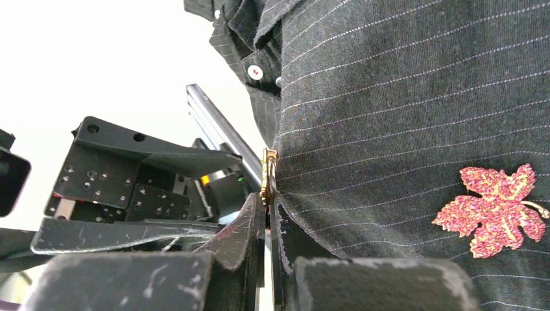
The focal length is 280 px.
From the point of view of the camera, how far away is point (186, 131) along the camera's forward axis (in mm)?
729

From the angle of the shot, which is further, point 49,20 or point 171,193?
point 49,20

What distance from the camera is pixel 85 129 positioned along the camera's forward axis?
0.674ft

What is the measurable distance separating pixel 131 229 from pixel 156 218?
0.04 metres

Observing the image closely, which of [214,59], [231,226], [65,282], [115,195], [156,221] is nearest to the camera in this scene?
[65,282]

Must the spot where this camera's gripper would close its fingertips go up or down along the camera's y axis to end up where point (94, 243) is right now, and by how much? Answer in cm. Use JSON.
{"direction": "down", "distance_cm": 3.6}

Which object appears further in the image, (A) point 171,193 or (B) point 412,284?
(A) point 171,193

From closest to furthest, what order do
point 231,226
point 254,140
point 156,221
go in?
point 231,226
point 156,221
point 254,140

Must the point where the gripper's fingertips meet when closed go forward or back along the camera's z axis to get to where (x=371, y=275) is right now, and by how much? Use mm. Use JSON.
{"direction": "back", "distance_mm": 117}

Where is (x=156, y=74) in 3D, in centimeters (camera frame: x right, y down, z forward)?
(-25.5, -17.8, 60.0)

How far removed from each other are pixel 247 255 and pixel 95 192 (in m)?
0.19

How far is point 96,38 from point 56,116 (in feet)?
0.58

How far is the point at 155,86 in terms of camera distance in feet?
2.02

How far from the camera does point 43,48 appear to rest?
1.545ft

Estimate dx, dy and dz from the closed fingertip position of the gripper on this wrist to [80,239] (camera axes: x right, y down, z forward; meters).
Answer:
(-0.124, 0.033, 0.032)

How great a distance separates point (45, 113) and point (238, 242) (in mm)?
631

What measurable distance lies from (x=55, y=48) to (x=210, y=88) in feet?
0.89

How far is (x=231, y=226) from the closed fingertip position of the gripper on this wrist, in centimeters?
5.5

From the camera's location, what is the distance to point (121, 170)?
0.22 metres

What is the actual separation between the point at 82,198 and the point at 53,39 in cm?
42.6

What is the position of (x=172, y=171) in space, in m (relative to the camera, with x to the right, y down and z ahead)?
(-0.091, 0.012, 0.248)

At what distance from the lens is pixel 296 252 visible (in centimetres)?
7.3

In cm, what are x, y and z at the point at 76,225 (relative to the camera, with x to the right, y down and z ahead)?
(-13.2, 4.5, 18.4)

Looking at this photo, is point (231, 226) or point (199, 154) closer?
point (231, 226)

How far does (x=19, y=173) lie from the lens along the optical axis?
19.6 cm

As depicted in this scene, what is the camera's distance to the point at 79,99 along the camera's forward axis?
0.55m

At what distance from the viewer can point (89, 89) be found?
21.54 inches
